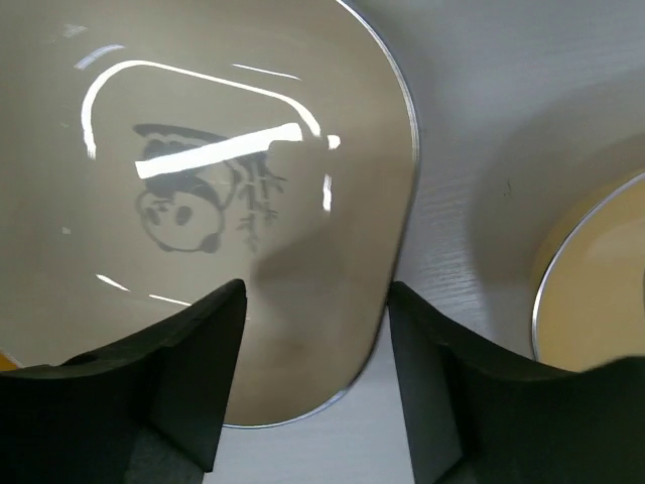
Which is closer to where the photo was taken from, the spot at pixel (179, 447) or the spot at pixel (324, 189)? the spot at pixel (179, 447)
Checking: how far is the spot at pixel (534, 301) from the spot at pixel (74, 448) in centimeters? 14.6 centimeters
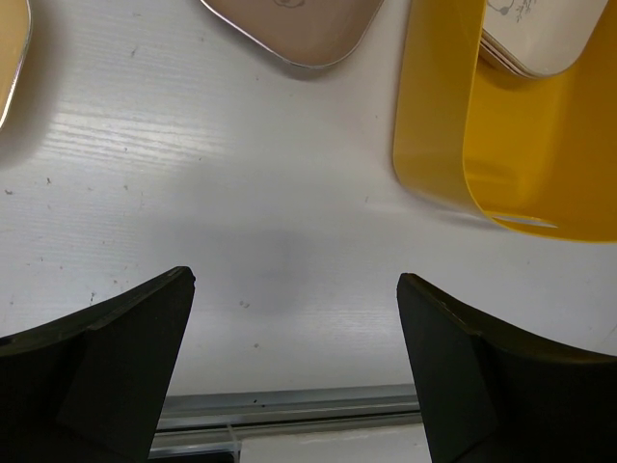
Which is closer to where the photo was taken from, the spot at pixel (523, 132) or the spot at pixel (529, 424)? the spot at pixel (529, 424)
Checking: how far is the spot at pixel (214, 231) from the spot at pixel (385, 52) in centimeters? 21.2 centimeters
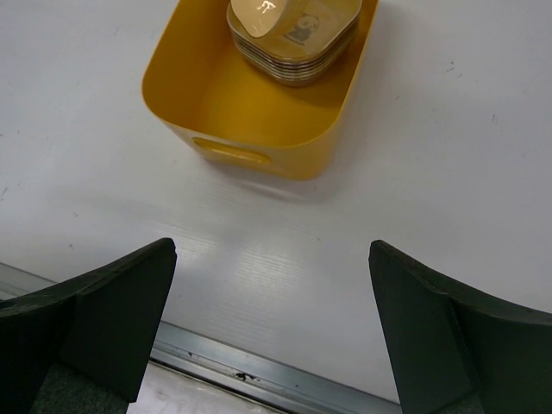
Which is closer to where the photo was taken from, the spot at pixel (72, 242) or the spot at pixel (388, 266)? the spot at pixel (388, 266)
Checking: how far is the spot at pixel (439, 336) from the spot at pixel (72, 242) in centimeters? 45.1 centimeters
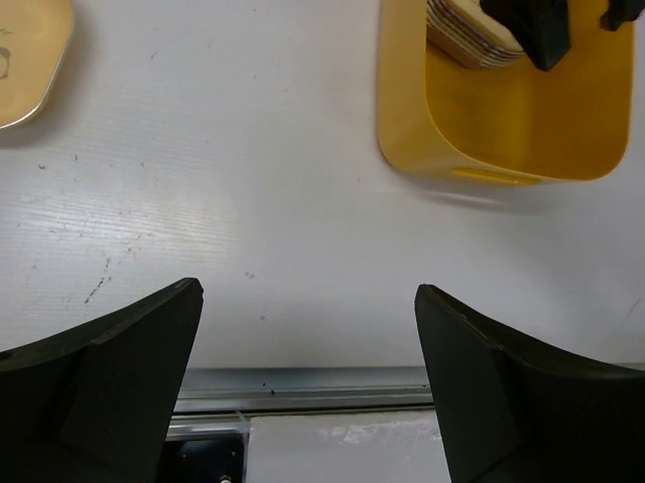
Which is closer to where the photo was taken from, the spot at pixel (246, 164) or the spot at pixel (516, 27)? the spot at pixel (516, 27)
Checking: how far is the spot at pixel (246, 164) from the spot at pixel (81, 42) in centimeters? 16.9 centimeters
